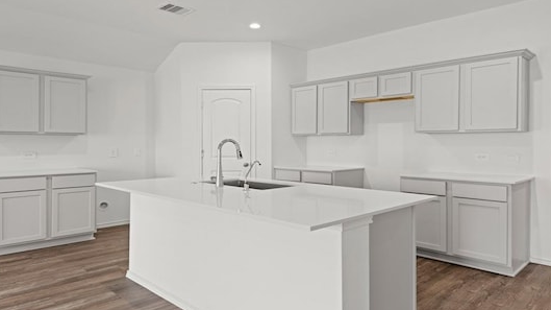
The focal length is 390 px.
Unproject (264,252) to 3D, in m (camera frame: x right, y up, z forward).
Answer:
(-0.07, -0.56, 2.28)

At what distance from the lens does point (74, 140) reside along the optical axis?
5261 mm

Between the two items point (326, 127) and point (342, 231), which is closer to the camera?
point (342, 231)

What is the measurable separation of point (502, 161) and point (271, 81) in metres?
2.98

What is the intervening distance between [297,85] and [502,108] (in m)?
2.67

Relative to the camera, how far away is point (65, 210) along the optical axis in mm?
4616

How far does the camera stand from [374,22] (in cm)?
464

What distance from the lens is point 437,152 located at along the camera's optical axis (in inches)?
179

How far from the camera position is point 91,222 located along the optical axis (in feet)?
15.8

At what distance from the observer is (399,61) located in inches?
194

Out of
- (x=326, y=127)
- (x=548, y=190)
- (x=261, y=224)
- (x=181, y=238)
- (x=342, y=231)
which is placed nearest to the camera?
(x=342, y=231)

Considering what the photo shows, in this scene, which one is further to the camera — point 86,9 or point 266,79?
point 266,79

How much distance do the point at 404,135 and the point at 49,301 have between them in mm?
4062

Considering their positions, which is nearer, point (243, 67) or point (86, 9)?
point (86, 9)

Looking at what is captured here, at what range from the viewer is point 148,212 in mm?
3261

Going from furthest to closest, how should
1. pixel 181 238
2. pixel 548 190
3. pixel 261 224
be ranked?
pixel 548 190, pixel 181 238, pixel 261 224

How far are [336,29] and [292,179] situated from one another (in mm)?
2014

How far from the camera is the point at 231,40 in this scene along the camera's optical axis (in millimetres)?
5354

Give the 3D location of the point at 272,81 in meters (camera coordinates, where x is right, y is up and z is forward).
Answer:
(-0.04, 1.02, 5.45)

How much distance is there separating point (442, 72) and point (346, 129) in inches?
54.9

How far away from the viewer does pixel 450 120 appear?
413 cm

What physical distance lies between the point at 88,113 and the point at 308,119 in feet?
10.0

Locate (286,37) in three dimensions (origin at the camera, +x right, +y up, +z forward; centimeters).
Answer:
(15, 158, 524)
